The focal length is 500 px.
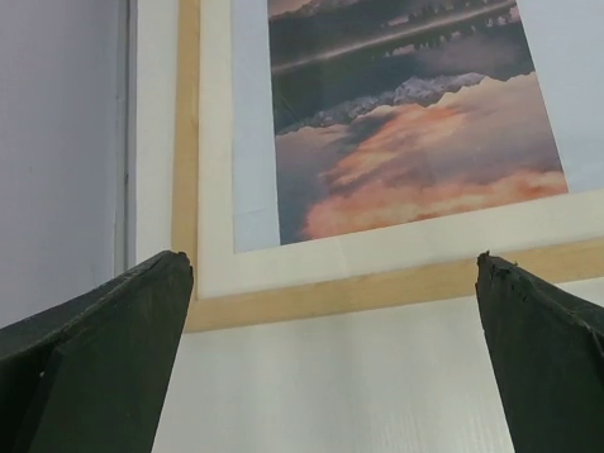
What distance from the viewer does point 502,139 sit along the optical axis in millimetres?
327

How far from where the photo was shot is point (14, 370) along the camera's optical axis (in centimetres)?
7.4

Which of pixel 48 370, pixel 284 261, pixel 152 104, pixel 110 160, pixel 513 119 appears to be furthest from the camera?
pixel 110 160

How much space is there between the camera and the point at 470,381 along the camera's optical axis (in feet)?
0.980

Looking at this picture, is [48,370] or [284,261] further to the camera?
[284,261]

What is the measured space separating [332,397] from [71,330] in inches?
10.38

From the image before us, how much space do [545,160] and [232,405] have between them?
270 mm

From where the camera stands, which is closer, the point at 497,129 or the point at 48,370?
the point at 48,370

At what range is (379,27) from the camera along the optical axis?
0.389 metres

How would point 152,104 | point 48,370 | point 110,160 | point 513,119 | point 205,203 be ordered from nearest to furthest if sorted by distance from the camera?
point 48,370 → point 513,119 → point 205,203 → point 152,104 → point 110,160

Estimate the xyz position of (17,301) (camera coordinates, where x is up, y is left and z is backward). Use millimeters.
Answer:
(-56, 211, -389)

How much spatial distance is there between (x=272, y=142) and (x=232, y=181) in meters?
0.045

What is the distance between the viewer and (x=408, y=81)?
366 millimetres

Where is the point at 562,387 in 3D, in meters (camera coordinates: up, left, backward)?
(-0.031, -0.049, -0.091)

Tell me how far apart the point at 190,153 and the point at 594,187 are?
309 mm

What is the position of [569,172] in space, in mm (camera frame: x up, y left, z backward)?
(34, -172, -304)

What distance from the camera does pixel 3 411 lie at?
0.072m

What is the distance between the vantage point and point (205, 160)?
42.0 centimetres

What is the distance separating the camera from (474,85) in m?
0.345

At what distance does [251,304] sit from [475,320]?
6.19 inches

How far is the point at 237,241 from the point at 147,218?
9.3cm

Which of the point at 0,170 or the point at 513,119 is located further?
the point at 0,170

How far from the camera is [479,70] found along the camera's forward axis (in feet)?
1.134
